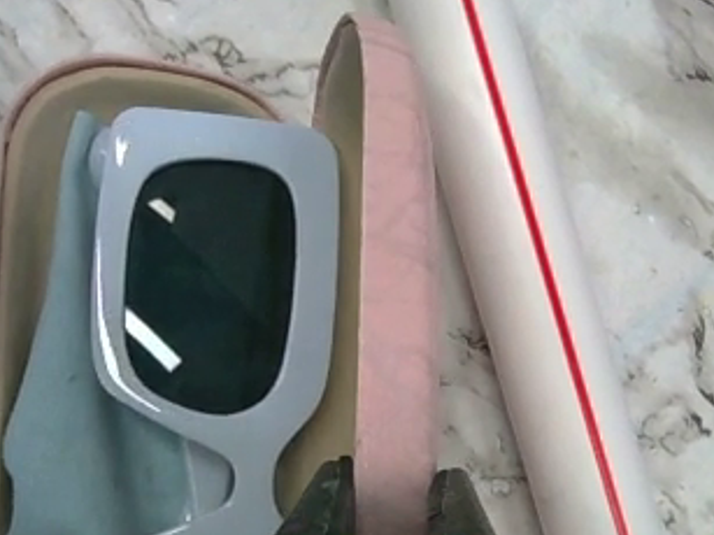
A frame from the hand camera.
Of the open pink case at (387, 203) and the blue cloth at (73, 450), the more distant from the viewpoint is the blue cloth.
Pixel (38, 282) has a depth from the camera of 188 millimetres.
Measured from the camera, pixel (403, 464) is 133 millimetres away.
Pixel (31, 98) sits 192 millimetres from the camera.
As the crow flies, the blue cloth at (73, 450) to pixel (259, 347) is 39 millimetres.
